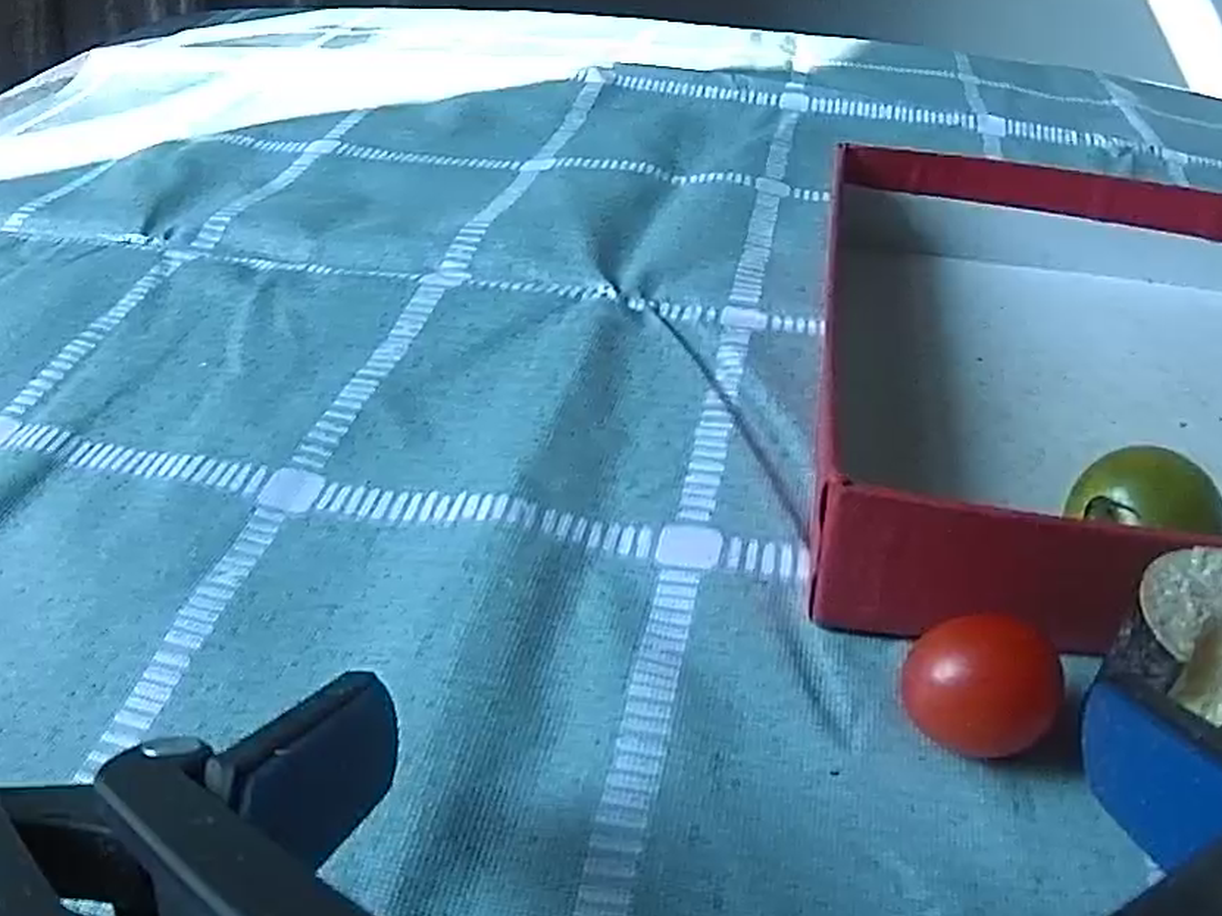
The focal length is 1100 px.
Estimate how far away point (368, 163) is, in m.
0.384
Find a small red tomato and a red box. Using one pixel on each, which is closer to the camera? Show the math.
Small red tomato: at (981, 691), depth: about 16.7 cm
Red box: at (1022, 319), depth: about 31.1 cm
Comparison: 16.7 < 31.1
Answer: small red tomato
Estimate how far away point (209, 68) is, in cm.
49.1
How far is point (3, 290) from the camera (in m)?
0.282
